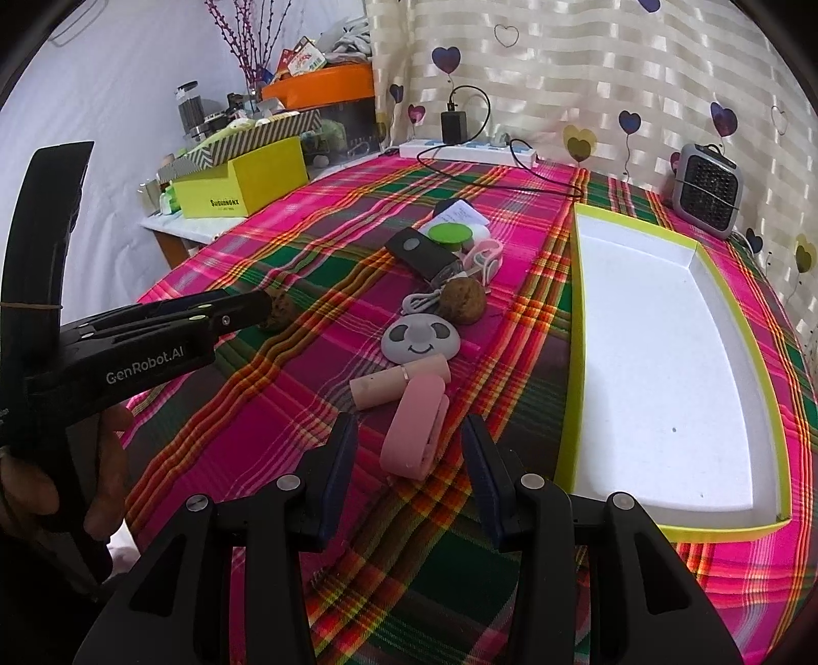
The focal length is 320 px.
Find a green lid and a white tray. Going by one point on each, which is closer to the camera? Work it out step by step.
Green lid: at (450, 234), depth ≈ 22.4 cm
White tray: at (637, 398), depth ≈ 14.2 cm
Depths: 14.2 < 22.4
Closer: white tray
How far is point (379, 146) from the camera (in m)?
0.593
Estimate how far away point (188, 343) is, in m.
0.095
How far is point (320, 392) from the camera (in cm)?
17.1
